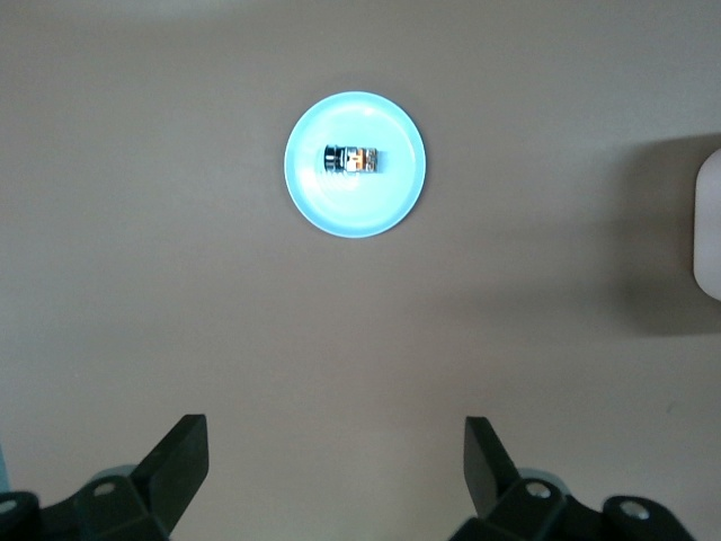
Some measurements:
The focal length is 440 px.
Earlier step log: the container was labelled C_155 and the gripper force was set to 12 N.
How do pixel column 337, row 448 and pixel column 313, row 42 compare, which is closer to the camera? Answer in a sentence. From the camera's viewpoint, the closer of pixel column 337, row 448 and pixel column 313, row 42 is pixel column 313, row 42.
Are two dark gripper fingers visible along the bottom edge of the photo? Yes, two dark gripper fingers are visible along the bottom edge.
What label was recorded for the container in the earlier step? The container was labelled C_155.
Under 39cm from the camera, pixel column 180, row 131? no
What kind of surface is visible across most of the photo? The photo shows a plain, smooth, greyish surface.
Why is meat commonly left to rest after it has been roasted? Resting allows the juices to redistribute, so that the meat remains moist when it is carved.
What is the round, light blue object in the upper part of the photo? It is a shallow dish that resembles a small plate.
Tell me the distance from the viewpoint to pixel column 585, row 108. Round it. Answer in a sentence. Relative to the camera, pixel column 585, row 108 sits at a depth of 55cm.
